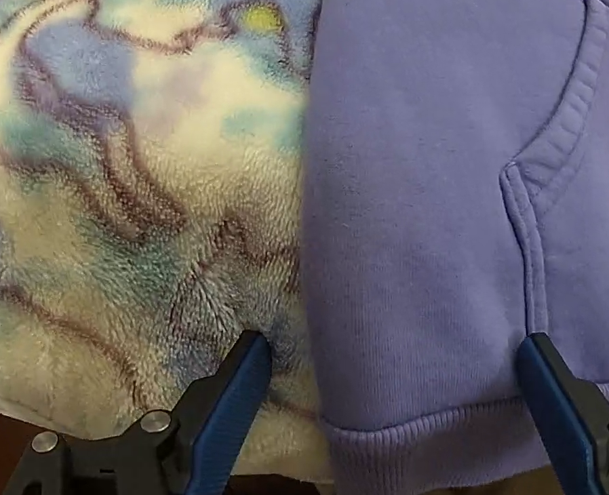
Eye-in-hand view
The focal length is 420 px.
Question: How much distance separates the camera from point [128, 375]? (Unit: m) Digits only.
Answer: 0.110

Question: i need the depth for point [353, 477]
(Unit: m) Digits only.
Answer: 0.108

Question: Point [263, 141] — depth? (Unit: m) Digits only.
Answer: 0.115

